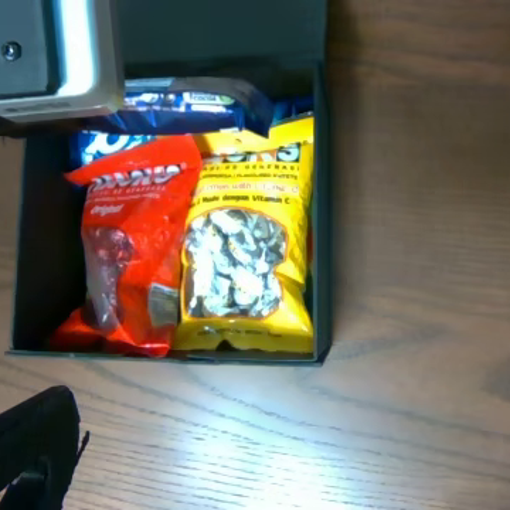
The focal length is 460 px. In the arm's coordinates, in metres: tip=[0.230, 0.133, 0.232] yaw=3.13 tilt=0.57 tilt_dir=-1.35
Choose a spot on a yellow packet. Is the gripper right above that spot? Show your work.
Yellow packet: pixel (244, 310)
Where the gripper would land: (344, 342)
Error right in the picture ≈ -0.063 m
Error up in the picture ≈ 0.023 m
Picture right, in the arm's axes = (cos(yaw), sin(yaw)) = (cos(3.13), sin(3.13)) = (-1.000, 0.012)
Picture up, in the arm's axes = (-sin(yaw), cos(yaw)) = (-0.012, -1.000)
Move = error right × picture right + error up × picture up = -0.063 × (-1.000, 0.012) + 0.023 × (-0.012, -1.000) = (0.063, -0.024) m
New position = tip + move = (0.230, 0.133) + (0.063, -0.024) = (0.293, 0.109) m
Distance to move = √(0.063² + (-0.024)²) = 0.067 m
Lined up (within 0.02 m)? 0.067 ≥ 0.02, so no
